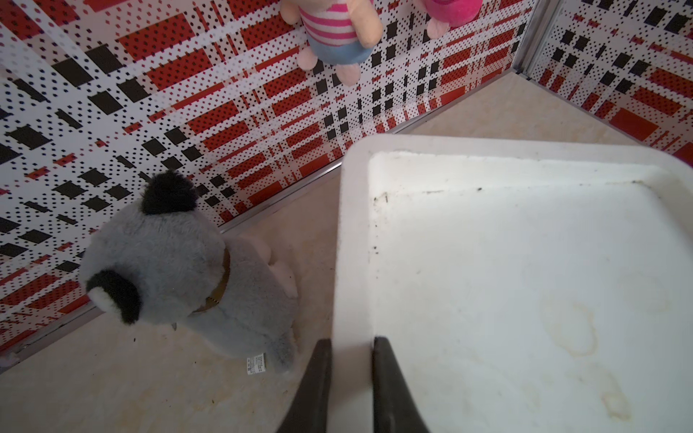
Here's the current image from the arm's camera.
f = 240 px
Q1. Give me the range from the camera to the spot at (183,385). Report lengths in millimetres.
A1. Approx. 343 mm.

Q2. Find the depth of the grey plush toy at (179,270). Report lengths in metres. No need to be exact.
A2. Approx. 0.22 m.

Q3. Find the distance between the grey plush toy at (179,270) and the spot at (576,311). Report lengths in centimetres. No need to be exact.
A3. Approx. 29 cm.

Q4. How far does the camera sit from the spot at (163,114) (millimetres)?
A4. Approx. 316 mm.

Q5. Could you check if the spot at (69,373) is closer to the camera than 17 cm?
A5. No.

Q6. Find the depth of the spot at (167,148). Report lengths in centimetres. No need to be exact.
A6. Approx. 35 cm.

